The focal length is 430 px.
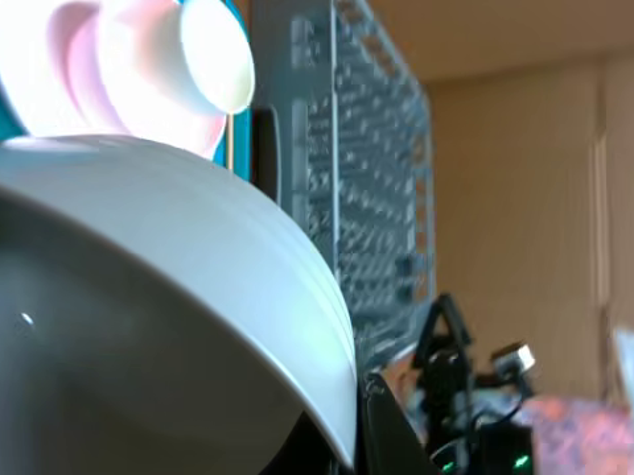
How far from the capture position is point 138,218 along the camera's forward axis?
6.6 centimetres

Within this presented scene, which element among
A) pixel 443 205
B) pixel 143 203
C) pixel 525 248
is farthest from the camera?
pixel 443 205

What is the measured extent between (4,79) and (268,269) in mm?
258

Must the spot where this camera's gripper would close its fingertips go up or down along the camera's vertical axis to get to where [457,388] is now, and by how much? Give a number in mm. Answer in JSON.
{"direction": "down", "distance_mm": 133}

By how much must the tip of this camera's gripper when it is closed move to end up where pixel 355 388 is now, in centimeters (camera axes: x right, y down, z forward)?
(0.0, -0.5, -1.2)

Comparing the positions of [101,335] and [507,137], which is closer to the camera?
[101,335]

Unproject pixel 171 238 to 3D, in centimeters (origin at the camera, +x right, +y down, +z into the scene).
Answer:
(-2.2, 0.0, 6.7)

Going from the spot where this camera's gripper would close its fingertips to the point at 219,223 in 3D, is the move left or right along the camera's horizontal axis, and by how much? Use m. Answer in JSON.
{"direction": "left", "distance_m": 0.024}

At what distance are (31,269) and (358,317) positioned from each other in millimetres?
573

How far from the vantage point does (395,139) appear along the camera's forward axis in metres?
0.77

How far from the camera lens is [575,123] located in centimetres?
96.7

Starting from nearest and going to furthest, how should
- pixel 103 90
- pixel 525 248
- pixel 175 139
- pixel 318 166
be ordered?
pixel 103 90, pixel 175 139, pixel 318 166, pixel 525 248

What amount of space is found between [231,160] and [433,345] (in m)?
0.30

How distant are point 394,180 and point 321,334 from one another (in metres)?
0.73

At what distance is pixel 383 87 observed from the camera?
2.381ft

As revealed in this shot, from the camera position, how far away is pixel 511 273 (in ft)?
3.31

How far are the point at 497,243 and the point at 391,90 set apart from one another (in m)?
0.50

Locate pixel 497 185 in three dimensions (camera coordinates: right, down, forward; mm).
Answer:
(450, -130, 1034)

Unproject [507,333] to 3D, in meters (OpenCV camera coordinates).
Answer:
(0.467, 0.234, 1.010)

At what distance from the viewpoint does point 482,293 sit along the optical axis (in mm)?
1036

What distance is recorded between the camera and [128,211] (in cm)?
6.6

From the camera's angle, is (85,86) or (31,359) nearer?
(31,359)

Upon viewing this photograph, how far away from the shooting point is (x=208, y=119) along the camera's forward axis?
32.0 cm

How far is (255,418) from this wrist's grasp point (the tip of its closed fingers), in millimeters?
47

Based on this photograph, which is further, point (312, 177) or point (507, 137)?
point (507, 137)

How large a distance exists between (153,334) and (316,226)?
0.33 m

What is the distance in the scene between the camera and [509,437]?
0.46 metres
